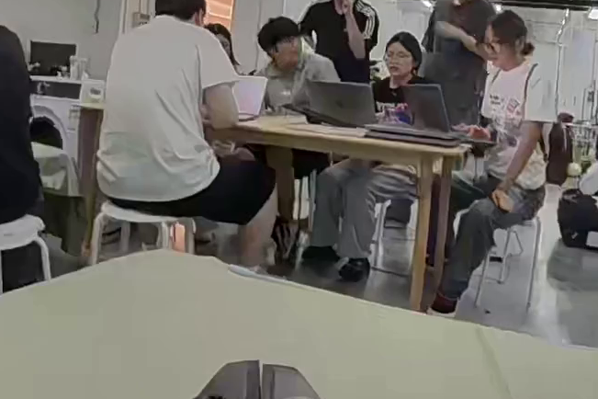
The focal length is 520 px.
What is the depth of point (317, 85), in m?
2.292
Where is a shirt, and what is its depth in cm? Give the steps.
Position in the image: (154, 155)
Endpoints: (147, 200), (182, 21)
Span in pixels = √((182 − 147)² + (200 − 21)²) = 182 px
Physical span ≈ 58.9 cm
Depth = focal length × physical span / span in pixels = 520 × 58.9 / 182 = 168.3 cm
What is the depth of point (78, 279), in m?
1.015
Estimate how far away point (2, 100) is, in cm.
125.9
